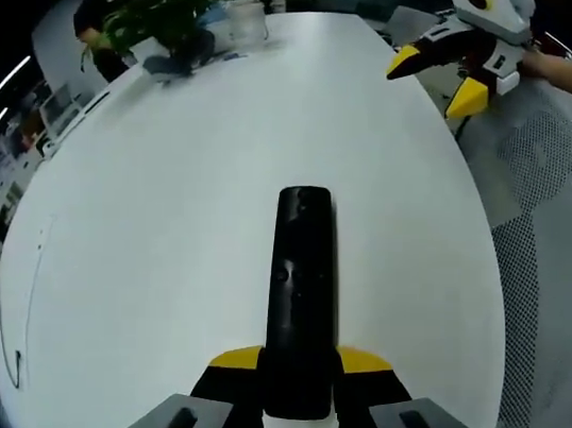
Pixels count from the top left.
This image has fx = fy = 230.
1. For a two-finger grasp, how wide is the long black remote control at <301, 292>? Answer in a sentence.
Width-wise, the long black remote control at <301, 292> comes in at 4 centimeters.
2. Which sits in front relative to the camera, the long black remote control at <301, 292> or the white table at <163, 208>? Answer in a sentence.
Of the long black remote control at <301, 292> and the white table at <163, 208>, nearest the camera position is the long black remote control.
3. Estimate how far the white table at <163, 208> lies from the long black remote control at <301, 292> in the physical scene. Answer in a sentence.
The long black remote control at <301, 292> and the white table at <163, 208> are 15 centimeters apart.
